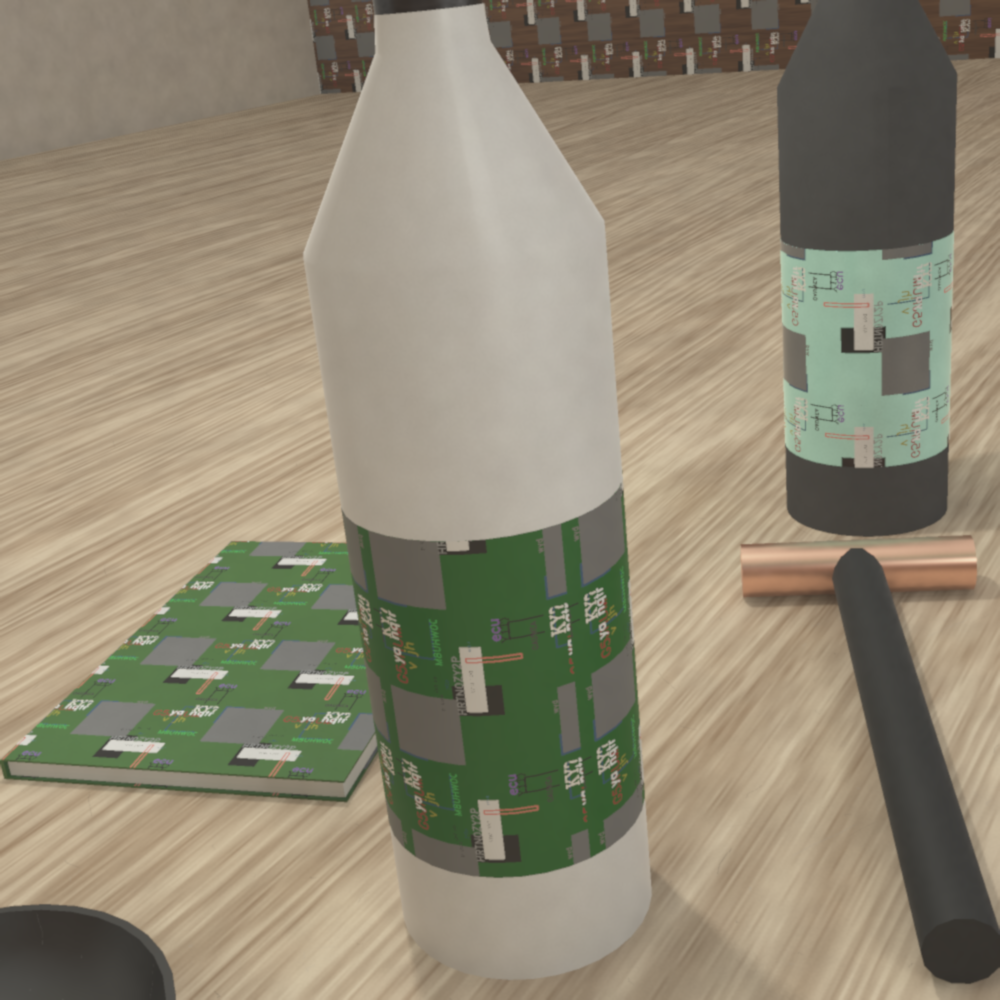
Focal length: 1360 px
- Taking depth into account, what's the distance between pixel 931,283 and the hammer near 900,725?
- 10.7 in.
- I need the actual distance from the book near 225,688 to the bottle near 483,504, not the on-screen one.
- 11.2 in.
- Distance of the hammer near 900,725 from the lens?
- 20.1 in.
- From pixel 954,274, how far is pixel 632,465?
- 21.2 in.
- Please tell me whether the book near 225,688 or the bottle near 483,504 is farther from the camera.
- The book.
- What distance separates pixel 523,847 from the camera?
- 16.6 in.
